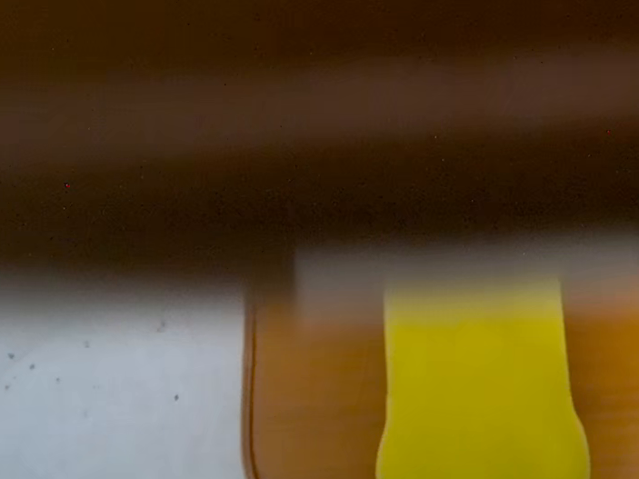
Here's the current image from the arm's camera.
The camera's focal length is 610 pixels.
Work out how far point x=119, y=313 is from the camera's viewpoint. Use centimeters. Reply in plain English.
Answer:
Somewhere near 17.3 centimeters.
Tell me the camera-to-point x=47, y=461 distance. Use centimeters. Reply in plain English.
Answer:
The depth is 17.3 centimeters.
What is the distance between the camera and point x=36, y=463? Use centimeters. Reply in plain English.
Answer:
Looks like 17.4 centimeters.
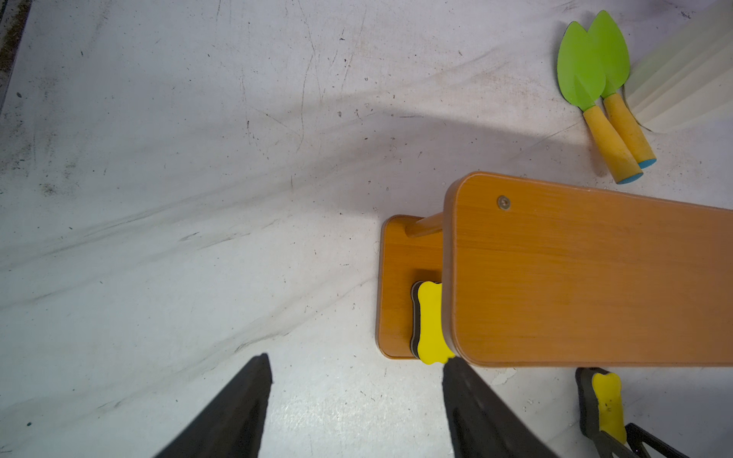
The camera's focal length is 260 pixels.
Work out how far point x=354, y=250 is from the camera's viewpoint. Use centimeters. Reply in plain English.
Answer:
Somewhere near 27.0 centimeters.
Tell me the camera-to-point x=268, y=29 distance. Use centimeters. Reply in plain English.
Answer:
The depth is 28.4 centimeters.
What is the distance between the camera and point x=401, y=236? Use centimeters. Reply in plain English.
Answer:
Looks like 27.2 centimeters.
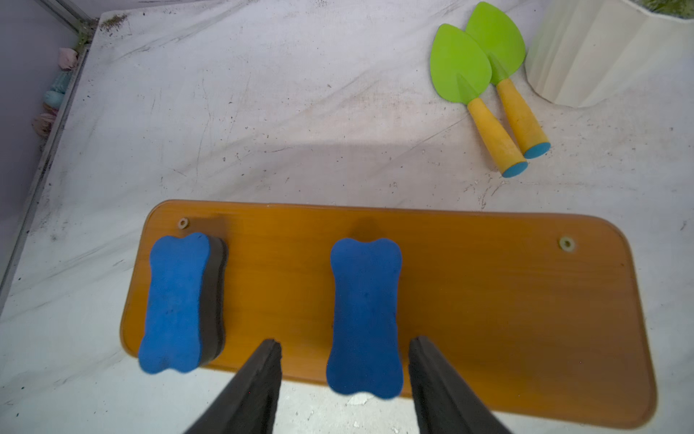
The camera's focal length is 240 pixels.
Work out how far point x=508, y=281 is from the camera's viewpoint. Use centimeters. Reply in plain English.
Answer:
Somewhere near 13.4 centimeters.
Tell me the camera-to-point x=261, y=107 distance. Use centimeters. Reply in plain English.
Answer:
The depth is 35.9 centimeters.
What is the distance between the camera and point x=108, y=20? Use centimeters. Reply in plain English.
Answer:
Looks like 44.8 centimeters.
